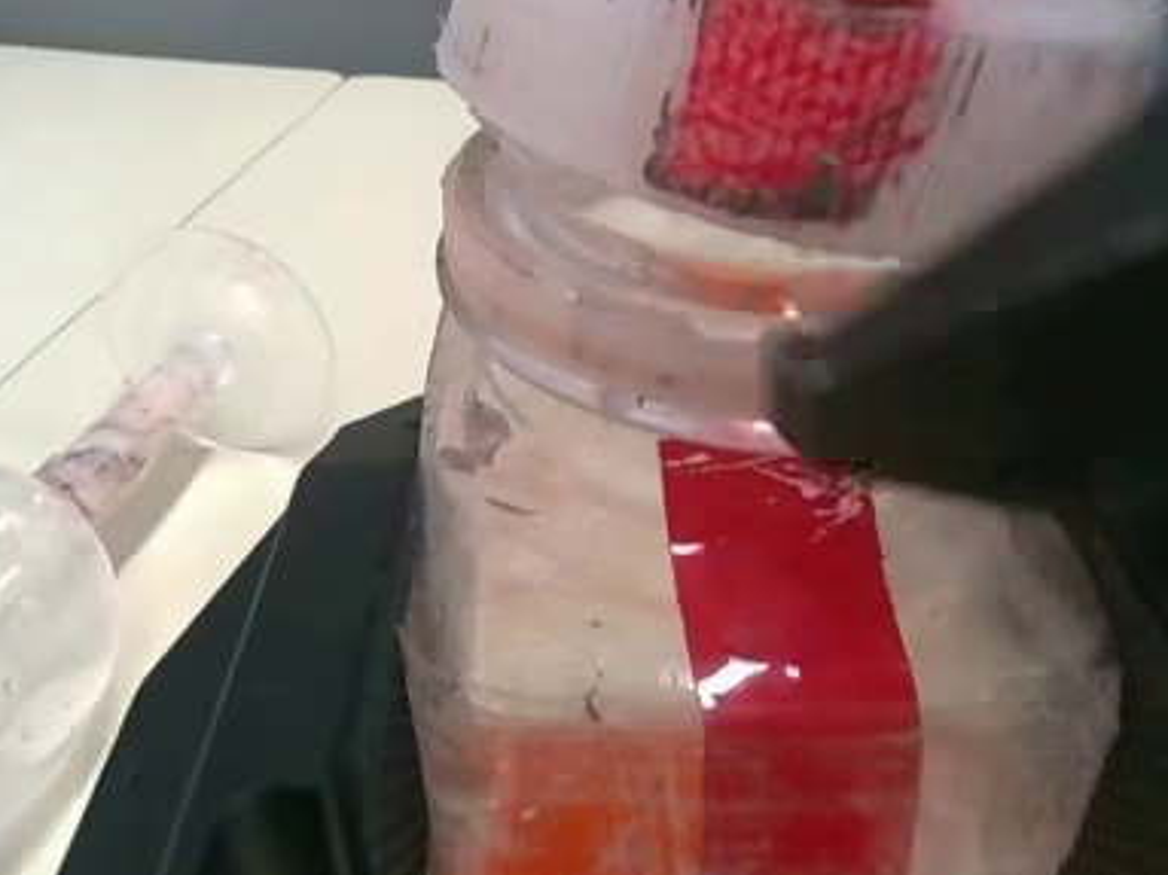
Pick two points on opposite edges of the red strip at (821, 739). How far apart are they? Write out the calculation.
Physical size ≈ 1.1 cm
Opposite edges: (705, 746), (918, 734)
Size in the image = sqrt((918 - 705)^2 + (746 - 734)^2) = 213 px
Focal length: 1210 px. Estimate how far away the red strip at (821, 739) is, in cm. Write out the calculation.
Distance = focal length * physical size / size in the image = 1210 * 1.1 / 213 = 6.2 cm
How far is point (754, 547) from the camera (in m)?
0.065
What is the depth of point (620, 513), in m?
0.065
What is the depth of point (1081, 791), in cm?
6.8
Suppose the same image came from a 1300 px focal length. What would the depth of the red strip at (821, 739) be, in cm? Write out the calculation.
Distance = focal length * physical size / size in the image = 1300 * 1.1 / 213 = 6.7 cm
